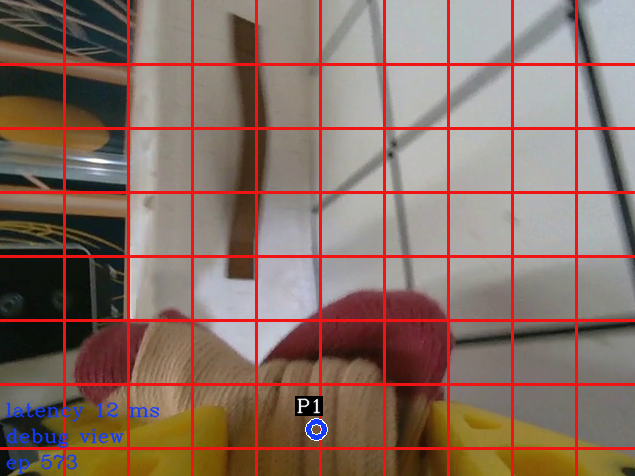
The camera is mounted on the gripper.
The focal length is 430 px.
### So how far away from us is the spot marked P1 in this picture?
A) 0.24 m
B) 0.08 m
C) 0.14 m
B

